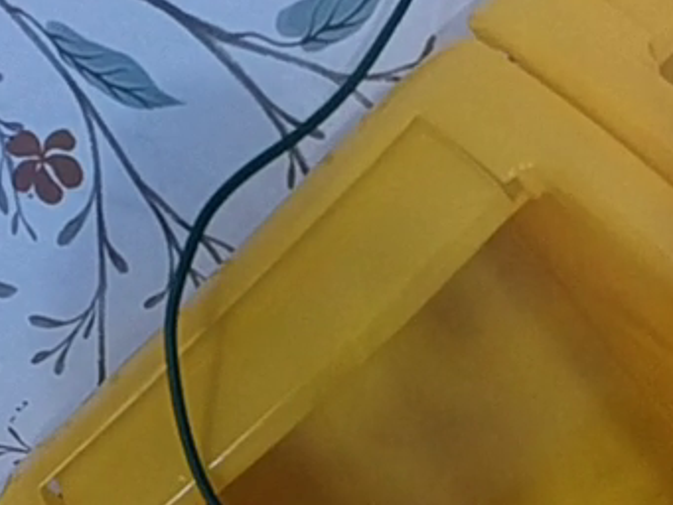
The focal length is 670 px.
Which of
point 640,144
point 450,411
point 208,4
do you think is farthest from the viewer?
point 450,411

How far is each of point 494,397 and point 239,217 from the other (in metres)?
0.071

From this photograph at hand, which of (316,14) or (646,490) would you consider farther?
(646,490)

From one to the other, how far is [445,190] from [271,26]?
0.053m

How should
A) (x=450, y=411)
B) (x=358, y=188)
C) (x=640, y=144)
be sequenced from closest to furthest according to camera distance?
(x=640, y=144), (x=358, y=188), (x=450, y=411)

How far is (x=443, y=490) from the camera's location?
15.5 centimetres

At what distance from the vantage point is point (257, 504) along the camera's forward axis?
147mm

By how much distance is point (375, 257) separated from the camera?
95 mm

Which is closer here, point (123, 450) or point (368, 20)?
point (123, 450)

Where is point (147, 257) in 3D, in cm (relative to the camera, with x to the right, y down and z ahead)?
(-3.8, 0.1, 13.1)

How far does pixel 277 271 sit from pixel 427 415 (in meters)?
0.066

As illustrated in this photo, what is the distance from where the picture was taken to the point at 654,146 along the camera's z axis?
0.078 meters

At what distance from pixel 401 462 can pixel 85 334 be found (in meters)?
0.077

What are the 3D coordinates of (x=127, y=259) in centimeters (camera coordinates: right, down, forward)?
(-4.2, 0.1, 13.1)

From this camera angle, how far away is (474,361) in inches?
5.75

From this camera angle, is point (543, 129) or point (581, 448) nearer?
point (543, 129)

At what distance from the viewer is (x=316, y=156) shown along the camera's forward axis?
0.131m

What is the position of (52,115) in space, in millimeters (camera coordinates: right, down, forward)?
(-54, -27, 120)

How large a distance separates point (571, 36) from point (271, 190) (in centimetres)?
6.5

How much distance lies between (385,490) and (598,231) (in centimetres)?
9.4

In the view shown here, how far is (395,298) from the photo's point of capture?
0.093 metres

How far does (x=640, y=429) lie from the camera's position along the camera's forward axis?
0.159m

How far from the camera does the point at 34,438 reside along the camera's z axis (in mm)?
138
